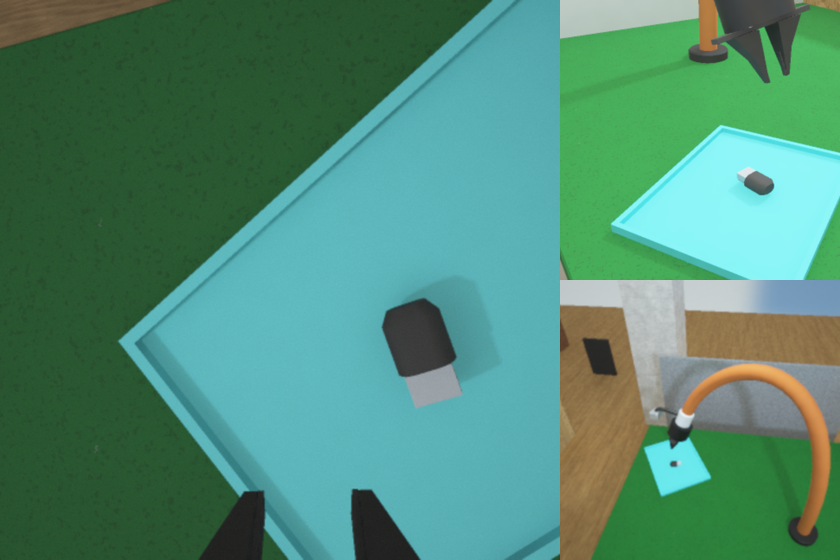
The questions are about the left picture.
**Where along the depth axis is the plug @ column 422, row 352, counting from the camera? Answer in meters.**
About 0.221 meters

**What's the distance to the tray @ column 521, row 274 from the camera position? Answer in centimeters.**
About 22.4 centimeters

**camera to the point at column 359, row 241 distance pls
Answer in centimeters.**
About 24.2 centimeters

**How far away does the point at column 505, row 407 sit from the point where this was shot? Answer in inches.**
About 9.1 inches

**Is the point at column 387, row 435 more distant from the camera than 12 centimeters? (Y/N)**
Y

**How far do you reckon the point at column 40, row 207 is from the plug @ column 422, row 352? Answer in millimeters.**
About 210 millimeters

